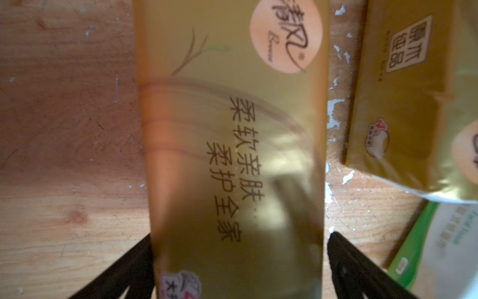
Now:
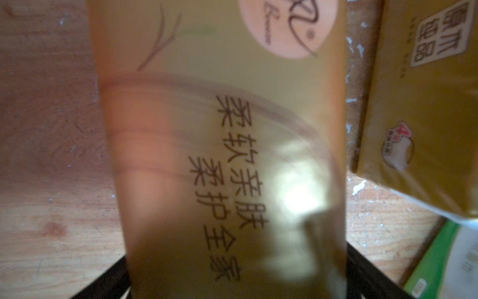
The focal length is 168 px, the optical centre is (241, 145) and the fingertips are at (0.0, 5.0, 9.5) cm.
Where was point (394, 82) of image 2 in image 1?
[374, 84]
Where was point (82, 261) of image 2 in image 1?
[101, 245]
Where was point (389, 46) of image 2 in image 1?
[370, 54]
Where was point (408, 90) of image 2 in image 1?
[384, 92]
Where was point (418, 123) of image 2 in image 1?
[392, 118]
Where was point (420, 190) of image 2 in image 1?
[394, 173]
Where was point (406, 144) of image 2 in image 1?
[383, 136]
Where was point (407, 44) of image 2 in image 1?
[383, 53]
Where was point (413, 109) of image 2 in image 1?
[388, 107]
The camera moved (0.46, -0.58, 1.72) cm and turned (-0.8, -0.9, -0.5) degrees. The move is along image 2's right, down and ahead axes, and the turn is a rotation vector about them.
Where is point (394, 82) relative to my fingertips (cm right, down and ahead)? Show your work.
Same point in image 1: (374, 84)
Lens distortion: small
With the camera's turn undone = (374, 84) rotated by (0.8, 0.9, 0.5) degrees = (380, 82)
Shift in x = 380 - 394 = -14 px
Pixels from centre = 380 - 241 = 139 px
Depth = (focal length * move right - pixels from centre * move ahead) / shift = (168 * 0.46 - 139 * 1.72) / (-14) = (77.28 - 239.08) / (-14) = -161.8 / (-14) = 11.6 cm
Right of the camera ~ 10.6 cm
Down from the camera ~ -4.1 cm
From the fingertips = (right, down, depth) - fingertips = (10.6, -4.1, 11.6) - (0.0, 5.0, 9.5) = (10.6, -9.1, 2.1) cm
Between the fingers? no
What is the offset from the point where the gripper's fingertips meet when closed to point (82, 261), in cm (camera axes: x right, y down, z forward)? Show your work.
Same point in image 1: (101, 245)
Lens distortion: small
With the camera's turn undone = (101, 245) rotated by (0.8, 0.9, 0.5) degrees = (106, 239)
Shift in x = 106 - 82 = 24 px
Pixels from centre = 106 - 241 = -135 px
Depth = (focal length * move right - pixels from centre * move ahead) / shift = (168 * 0.46 - (-135) * 1.72) / 24 = (77.28 - (-232.2)) / 24 = 309.48 / 24 = 12.9 cm
Right of the camera ~ -12.3 cm
Down from the camera ~ 8.4 cm
From the fingertips = (right, down, depth) - fingertips = (-12.3, 8.4, 12.9) - (0.0, 5.0, 9.5) = (-12.3, 3.4, 3.4) cm
Between the fingers? no
